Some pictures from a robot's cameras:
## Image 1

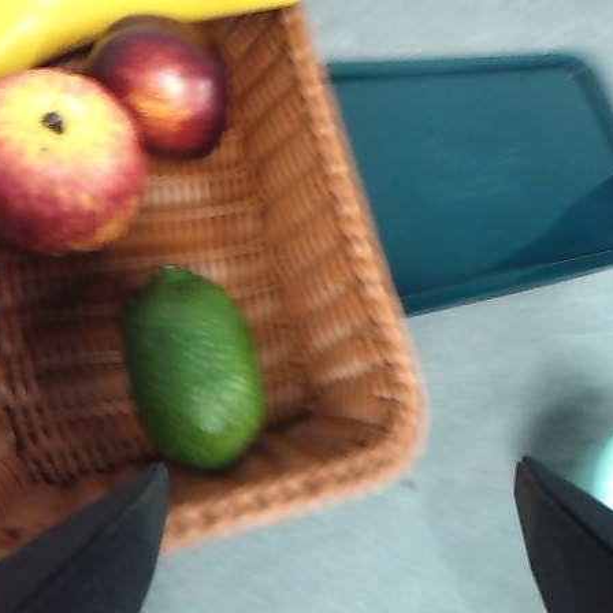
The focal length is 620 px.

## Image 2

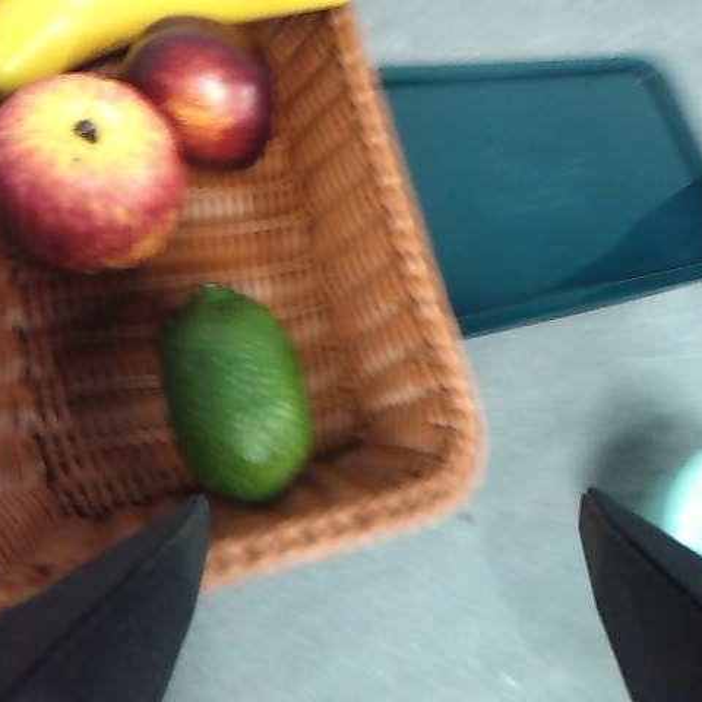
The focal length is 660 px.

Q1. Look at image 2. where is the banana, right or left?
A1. Left.

